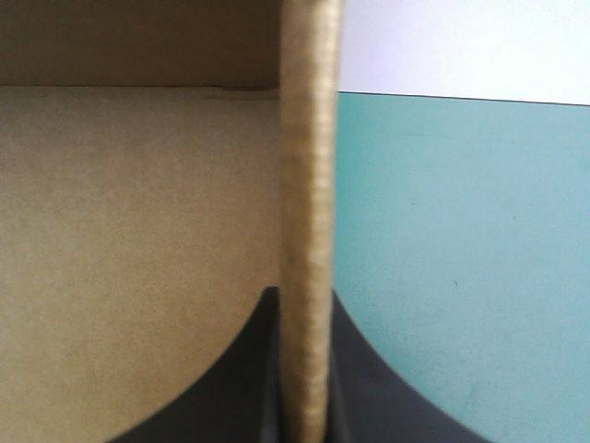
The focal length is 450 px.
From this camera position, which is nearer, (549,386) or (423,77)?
(549,386)

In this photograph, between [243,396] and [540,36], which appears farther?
[540,36]

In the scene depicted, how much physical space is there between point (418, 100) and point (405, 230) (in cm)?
15.6

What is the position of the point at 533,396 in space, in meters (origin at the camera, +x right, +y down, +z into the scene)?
(0.196, 0.161, 0.376)

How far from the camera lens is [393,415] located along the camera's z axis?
0.217 feet

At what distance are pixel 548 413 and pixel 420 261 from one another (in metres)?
0.158

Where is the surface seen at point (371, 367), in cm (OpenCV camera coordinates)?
(1.4, 3.0, 8.1)

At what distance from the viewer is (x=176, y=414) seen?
6.5cm

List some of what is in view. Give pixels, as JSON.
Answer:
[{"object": "box floor", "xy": [138, 231]}, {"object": "cover", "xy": [307, 203]}]

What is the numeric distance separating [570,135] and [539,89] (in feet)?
0.183

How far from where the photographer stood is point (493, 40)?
508mm

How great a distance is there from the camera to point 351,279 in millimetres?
451

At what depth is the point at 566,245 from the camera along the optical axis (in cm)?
41.9

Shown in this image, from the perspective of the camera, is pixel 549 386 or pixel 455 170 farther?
pixel 455 170

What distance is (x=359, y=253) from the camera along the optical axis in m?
0.460

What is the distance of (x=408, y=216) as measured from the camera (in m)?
0.466

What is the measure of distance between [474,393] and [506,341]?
53mm

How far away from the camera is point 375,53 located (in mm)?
543
